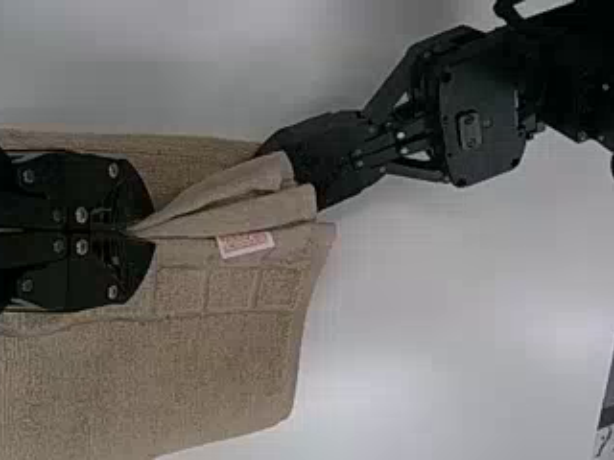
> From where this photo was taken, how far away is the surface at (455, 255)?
38.2 cm
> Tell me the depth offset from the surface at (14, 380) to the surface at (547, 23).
4.2 cm
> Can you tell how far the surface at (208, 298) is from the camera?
24.4 cm
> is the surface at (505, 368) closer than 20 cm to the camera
no
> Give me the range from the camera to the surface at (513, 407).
47.0 cm
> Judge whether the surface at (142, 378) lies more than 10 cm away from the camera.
yes
